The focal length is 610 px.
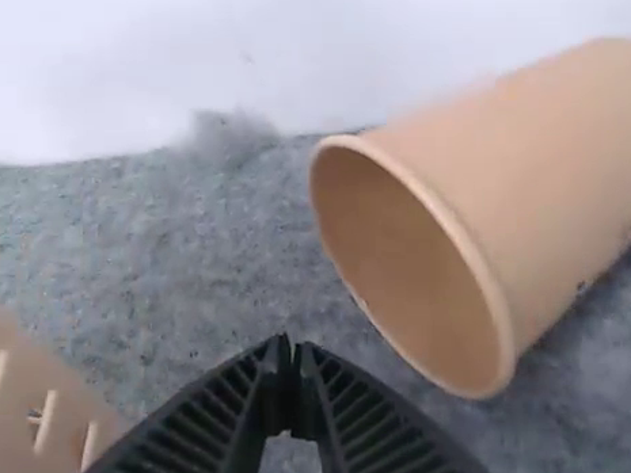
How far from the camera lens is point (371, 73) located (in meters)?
0.25

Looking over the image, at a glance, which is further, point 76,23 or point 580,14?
point 76,23

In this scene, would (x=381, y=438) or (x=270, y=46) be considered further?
(x=270, y=46)

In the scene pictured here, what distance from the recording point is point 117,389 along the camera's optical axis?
21.0 cm

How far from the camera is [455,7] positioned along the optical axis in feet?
0.73

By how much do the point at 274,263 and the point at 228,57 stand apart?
3.81 inches

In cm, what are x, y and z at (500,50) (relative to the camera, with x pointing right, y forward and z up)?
(7.0, 23.0, 7.0)

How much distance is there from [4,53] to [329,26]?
150 mm

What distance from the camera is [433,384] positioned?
0.17 meters

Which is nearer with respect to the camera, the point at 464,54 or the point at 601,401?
the point at 601,401

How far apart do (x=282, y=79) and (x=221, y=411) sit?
0.613 feet

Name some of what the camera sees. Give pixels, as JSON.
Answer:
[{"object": "tipped cup", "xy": [513, 199]}]

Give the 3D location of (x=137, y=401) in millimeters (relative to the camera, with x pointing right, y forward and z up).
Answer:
(-58, 203, -54)

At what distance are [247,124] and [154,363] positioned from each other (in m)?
0.12

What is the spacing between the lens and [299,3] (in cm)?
23.6

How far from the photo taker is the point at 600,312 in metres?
0.17

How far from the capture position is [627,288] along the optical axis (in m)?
0.17

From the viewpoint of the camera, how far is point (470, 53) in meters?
0.23
